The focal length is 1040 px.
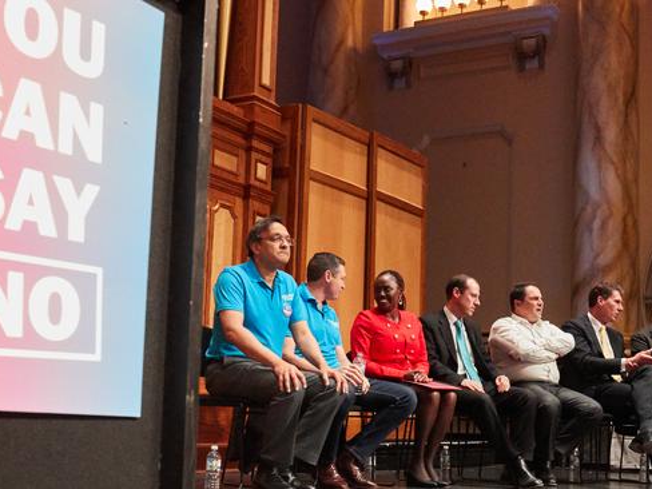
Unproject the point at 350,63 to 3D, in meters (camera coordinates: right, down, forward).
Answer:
(0.23, -1.70, 9.82)

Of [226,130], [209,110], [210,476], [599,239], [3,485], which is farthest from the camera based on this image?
[599,239]

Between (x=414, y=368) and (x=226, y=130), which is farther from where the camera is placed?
(x=226, y=130)

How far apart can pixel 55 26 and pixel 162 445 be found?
22.9 inches

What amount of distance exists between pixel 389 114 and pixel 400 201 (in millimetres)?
2196

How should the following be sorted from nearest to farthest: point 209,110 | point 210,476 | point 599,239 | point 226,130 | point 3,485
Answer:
point 3,485, point 209,110, point 210,476, point 226,130, point 599,239

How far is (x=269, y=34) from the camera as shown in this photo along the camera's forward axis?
6.99 meters

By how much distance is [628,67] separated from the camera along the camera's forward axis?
8.61 meters

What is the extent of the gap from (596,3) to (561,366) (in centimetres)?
389

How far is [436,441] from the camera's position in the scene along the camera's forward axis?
16.2ft

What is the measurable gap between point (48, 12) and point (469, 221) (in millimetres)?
8295

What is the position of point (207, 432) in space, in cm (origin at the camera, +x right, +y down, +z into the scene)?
(-65, 104, 580)

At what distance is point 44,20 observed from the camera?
1334mm

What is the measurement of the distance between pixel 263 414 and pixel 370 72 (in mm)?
6260

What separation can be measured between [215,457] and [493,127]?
5708 millimetres

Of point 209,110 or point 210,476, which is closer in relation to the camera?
point 209,110

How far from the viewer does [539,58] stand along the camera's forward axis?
9.23 m

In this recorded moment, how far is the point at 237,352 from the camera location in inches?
160

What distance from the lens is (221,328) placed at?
4.02 m

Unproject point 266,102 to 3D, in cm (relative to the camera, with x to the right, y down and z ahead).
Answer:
(-39, -92, 678)

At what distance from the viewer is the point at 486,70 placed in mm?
9510

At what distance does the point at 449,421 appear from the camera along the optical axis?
195 inches
